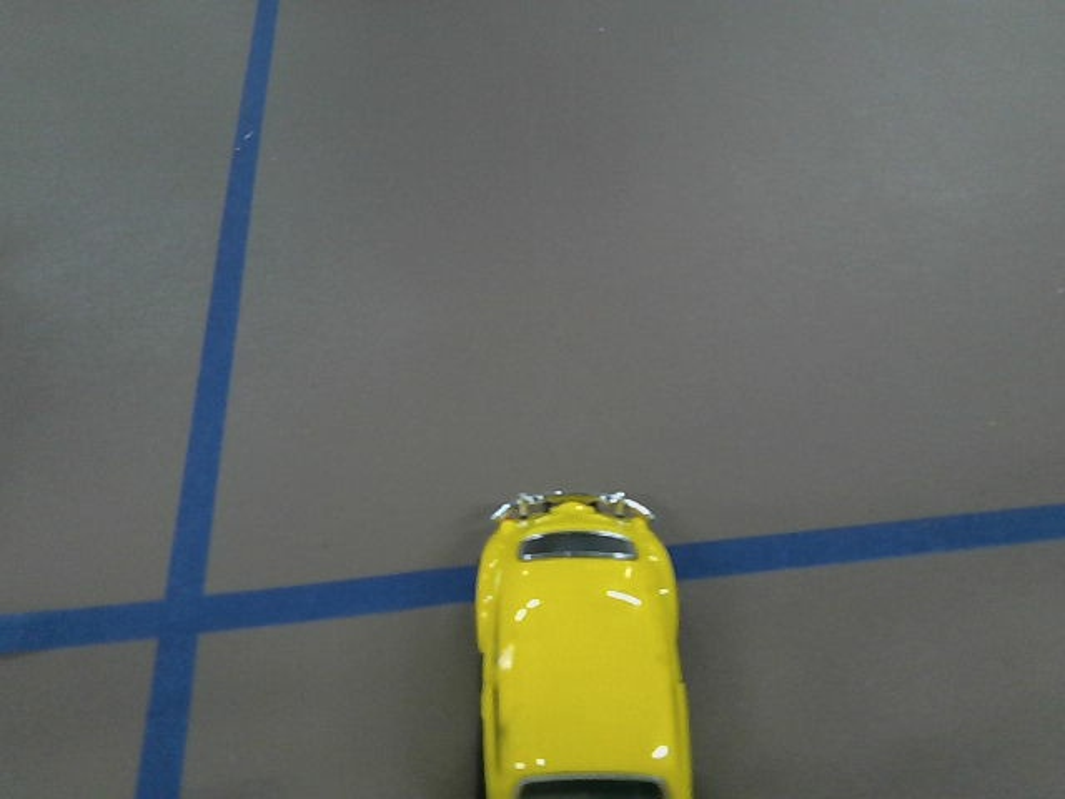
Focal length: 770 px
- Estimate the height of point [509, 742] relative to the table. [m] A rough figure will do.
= 0.03
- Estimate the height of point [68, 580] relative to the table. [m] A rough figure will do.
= 0.00
